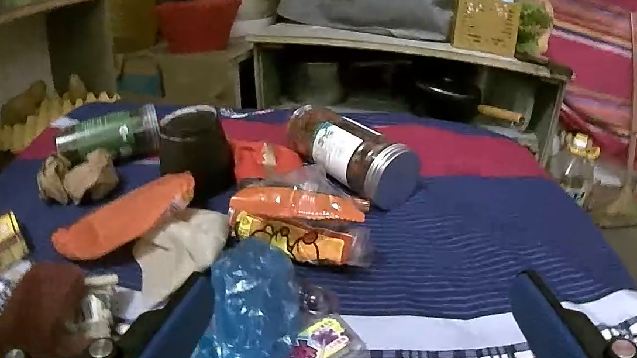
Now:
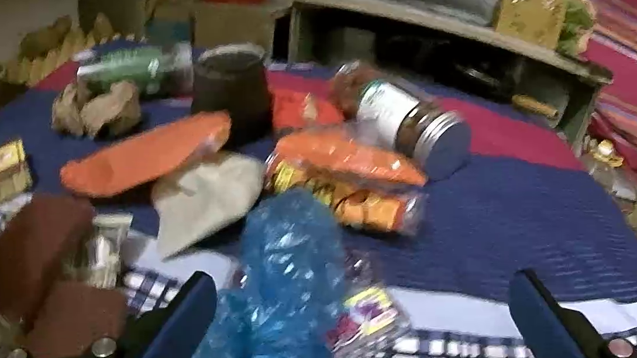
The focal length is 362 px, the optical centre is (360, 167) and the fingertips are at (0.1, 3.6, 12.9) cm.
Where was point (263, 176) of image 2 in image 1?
[228, 226]
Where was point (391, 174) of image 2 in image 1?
[332, 215]
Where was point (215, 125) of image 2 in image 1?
[180, 186]
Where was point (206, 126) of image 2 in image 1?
[172, 187]
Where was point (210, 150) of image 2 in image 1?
[178, 208]
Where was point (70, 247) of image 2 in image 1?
[69, 305]
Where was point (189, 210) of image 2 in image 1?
[166, 265]
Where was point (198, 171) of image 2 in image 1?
[170, 228]
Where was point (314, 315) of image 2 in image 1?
[269, 346]
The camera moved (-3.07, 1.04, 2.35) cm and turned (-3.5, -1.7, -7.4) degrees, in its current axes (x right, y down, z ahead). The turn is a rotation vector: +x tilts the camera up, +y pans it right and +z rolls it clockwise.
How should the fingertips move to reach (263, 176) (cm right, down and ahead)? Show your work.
In image 1: (228, 226)
Lens distortion: too large to triangulate
Depth ≈ 23.8 cm
Right of the camera = (x - centre x) × depth / focal length = (263 - 360) × 23.8 / 362 = -6.4 cm
Down from the camera = (y - centre y) × depth / focal length = (176 - 167) × 23.8 / 362 = 0.6 cm
Offset = (right, down, depth) - fingertips = (-6.4, 0.6, 23.8) - (0.1, 3.6, 12.9) = (-6.5, -3.0, 10.9) cm
Would the fingertips close on that exact spot? no
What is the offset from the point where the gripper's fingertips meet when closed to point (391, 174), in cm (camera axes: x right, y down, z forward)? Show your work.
In image 1: (332, 215)
Lens distortion: small
Corrected for the turn = (332, 215) rotated by (3.5, 1.7, 7.4) degrees = (338, 189)
Parallax in x = 338 - 391 = -53 px
Pixels from centre = 338 - 360 = -22 px
Depth = (focal length × move right - pixels from centre × move ahead) / parallax = (362 × (-3.07) - (-22) × 2.35) / (-53) = (-1111.34 - (-51.7)) / (-53) = -1059.64 / (-53) = 20.0 cm
Right of the camera = (x - centre x) × depth / focal length = (391 - 360) × 20.0 / 362 = 1.7 cm
Down from the camera = (y - centre y) × depth / focal length = (174 - 167) × 20.0 / 362 = 0.4 cm
Offset = (right, down, depth) - fingertips = (1.7, 0.4, 20.0) - (0.1, 3.6, 12.9) = (1.6, -3.2, 7.1) cm
Would the fingertips close on that exact spot? no
